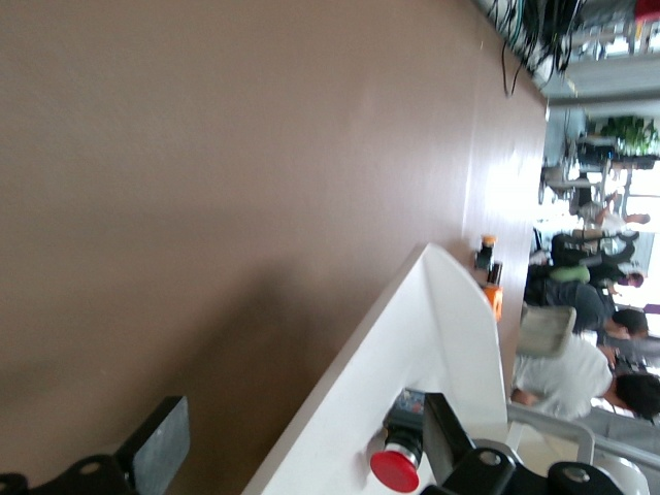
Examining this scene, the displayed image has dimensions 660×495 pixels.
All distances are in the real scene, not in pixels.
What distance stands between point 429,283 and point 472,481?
0.263 m

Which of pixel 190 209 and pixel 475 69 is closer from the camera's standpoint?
pixel 190 209

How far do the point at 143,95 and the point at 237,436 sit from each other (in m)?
0.317

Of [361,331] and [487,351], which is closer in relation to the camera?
[361,331]

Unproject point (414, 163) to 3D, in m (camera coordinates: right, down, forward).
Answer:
(0.125, -0.137, 0.616)

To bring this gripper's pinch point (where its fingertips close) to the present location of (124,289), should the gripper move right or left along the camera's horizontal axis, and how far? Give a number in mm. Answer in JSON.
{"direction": "left", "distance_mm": 138}

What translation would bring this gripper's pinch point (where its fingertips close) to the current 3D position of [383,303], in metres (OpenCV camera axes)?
(0.047, -0.024, 0.132)

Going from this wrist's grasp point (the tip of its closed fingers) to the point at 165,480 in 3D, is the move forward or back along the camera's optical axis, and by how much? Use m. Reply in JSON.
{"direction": "back", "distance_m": 0.034}

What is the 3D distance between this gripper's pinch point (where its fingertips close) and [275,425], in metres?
0.307

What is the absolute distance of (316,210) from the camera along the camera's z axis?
441 mm

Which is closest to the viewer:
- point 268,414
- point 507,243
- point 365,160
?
point 268,414

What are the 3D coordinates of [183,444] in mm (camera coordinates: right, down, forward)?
(-55, 71, 146)

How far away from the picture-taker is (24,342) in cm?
23.8

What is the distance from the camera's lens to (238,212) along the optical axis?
1.166 ft

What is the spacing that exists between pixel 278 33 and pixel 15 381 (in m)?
0.334

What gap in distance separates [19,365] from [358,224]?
1.204 feet

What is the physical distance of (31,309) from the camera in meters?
0.238

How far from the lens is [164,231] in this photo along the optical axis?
30.0cm

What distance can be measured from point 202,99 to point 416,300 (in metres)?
0.236

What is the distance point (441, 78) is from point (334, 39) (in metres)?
0.297

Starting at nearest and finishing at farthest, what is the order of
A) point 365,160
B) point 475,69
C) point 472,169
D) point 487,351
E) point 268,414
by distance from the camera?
point 487,351
point 268,414
point 365,160
point 475,69
point 472,169

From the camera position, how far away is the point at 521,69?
104.4cm

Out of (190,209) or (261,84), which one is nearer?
(190,209)

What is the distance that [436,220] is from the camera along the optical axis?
72.4cm

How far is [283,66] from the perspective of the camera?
1.215 feet

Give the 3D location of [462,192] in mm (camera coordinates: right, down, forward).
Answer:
(264, -122, 815)

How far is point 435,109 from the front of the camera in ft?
2.132
